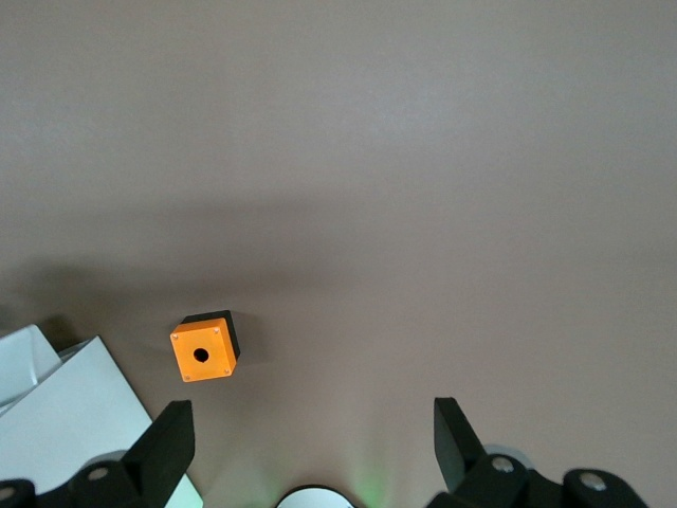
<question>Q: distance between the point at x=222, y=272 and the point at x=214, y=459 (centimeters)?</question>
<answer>33.8 centimeters.</answer>
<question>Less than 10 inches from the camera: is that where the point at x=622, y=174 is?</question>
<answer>No.</answer>
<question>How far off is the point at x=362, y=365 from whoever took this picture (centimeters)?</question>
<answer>65.3 centimeters.</answer>
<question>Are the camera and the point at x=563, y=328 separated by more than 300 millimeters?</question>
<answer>Yes.</answer>
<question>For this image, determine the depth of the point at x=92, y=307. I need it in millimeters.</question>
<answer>619 millimeters.</answer>
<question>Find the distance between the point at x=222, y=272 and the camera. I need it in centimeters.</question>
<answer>60.9 centimeters.</answer>
